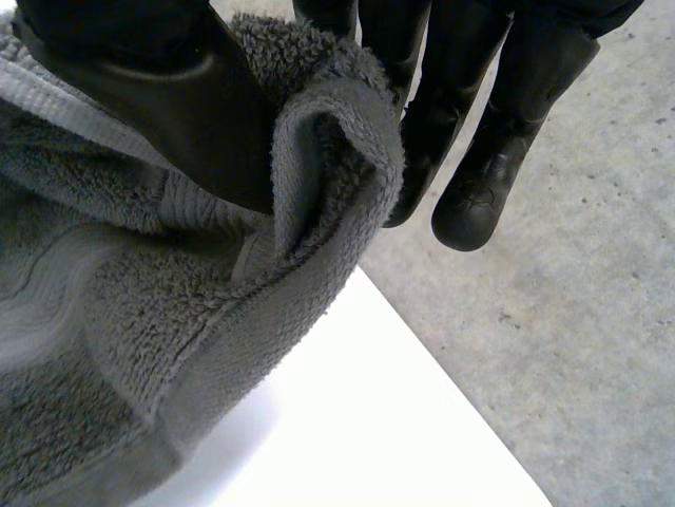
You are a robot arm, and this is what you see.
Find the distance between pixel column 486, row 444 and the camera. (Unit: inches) 19.2 in
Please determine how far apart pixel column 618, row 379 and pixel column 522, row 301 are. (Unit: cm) 13.2 cm
